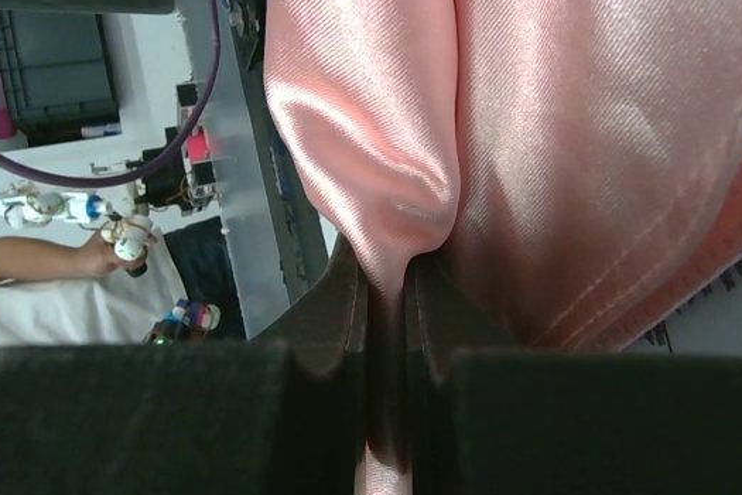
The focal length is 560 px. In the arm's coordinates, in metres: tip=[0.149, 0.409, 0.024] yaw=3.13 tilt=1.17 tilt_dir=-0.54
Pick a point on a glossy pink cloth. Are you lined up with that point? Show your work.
Glossy pink cloth: at (558, 53)
Where the gripper would land if lowered straight down: (424, 235)
Offset right in the picture ≈ 0.047 m
Offset up in the picture ≈ 0.058 m
Picture right, in the arm's axes = (cos(yaw), sin(yaw)) = (cos(3.13), sin(3.13)) = (-1.000, 0.012)
Picture up, in the arm's axes = (-sin(yaw), cos(yaw)) = (-0.012, -1.000)
Move = offset right × picture right + offset up × picture up = 0.047 × (-1.000, 0.012) + 0.058 × (-0.012, -1.000) = (-0.048, -0.057) m
New position = tip + move = (0.149, 0.409) + (-0.048, -0.057) = (0.101, 0.352) m
Length of the move = √((-0.048)² + (-0.057)²) = 0.075 m
Lined up (within 0.02 m)? 0.075 ≥ 0.02, so no
